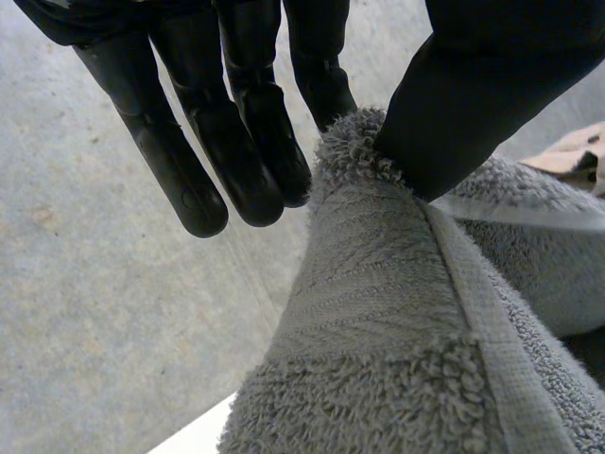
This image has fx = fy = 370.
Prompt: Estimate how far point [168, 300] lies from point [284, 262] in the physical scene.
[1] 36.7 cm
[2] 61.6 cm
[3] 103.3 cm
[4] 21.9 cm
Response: [4] 21.9 cm

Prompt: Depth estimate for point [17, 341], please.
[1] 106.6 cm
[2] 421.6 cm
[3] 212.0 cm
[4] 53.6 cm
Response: [4] 53.6 cm

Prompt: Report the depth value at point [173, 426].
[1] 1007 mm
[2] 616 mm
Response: [2] 616 mm

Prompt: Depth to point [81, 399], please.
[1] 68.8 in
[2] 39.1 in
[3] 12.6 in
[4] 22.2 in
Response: [4] 22.2 in

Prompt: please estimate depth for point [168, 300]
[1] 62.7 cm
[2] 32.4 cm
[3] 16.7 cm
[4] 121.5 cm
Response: [1] 62.7 cm

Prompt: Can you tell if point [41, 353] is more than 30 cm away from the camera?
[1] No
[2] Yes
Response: [2] Yes

